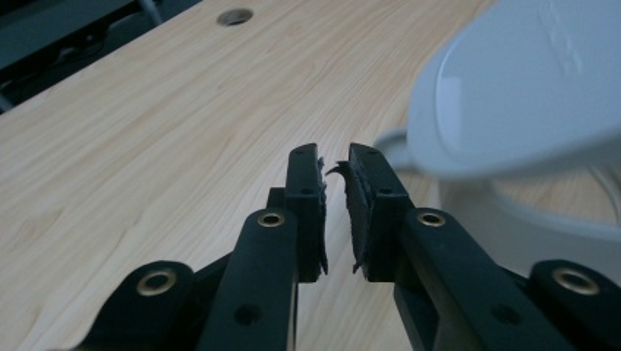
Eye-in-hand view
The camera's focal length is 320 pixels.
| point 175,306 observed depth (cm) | 5.5 |
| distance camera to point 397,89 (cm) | 29.8 |
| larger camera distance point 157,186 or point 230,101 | point 230,101 |
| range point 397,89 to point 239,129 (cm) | 15.1 |
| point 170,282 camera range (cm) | 6.1 |
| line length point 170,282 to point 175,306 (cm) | 0.7 |
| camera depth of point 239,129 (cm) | 28.7 |
